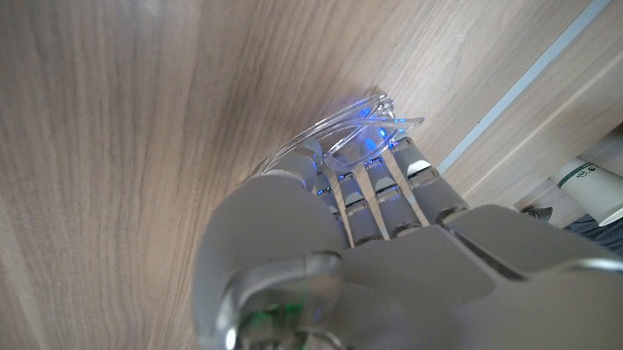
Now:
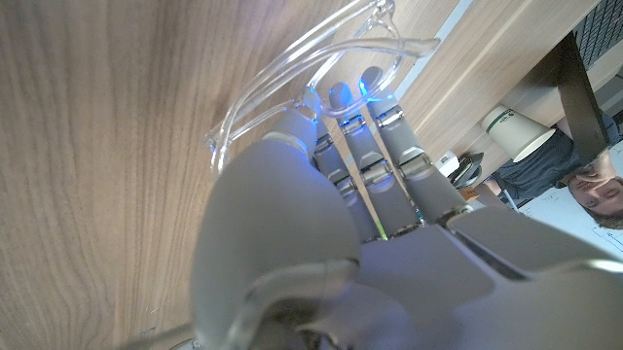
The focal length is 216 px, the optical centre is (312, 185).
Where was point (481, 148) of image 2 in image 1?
[549, 202]
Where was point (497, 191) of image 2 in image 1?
hidden
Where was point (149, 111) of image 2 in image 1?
[209, 169]
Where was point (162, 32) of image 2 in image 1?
[232, 103]
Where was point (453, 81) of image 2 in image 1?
[522, 137]
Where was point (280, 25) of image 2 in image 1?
[342, 93]
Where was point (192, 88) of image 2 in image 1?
[251, 150]
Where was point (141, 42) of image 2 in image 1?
[213, 112]
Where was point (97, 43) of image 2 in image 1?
[176, 114]
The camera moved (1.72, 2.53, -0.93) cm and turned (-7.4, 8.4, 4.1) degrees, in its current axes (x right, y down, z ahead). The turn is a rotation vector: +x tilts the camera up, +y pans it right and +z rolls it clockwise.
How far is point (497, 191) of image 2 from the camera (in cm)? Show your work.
Same point in image 1: hidden, so can't triangulate
Depth by eye: about 125.2 cm
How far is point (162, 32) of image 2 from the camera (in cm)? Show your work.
Same point in image 1: (232, 103)
Lens distortion: small, but non-square pixels can throw off triangulation
Depth by eye: about 13.1 cm
